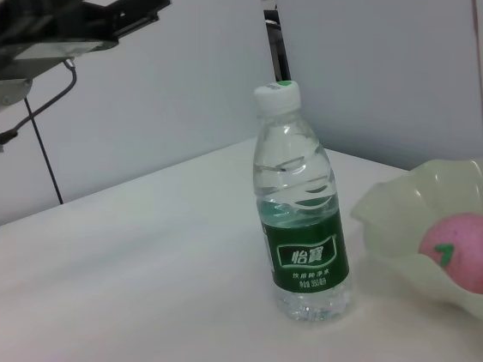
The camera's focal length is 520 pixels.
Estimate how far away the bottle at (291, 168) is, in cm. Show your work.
Real size ≈ 17.9 cm
Edge pixels: (278, 83), (316, 320)
Size in the image = √((316 - 278)² + (320 - 83)²) = 240 px
Depth = focal length · real size / size in the image = 520 · 17.9 / 240 = 38.8 cm
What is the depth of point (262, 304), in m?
0.432
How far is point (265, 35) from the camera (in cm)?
88.1
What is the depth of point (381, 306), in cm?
39.7
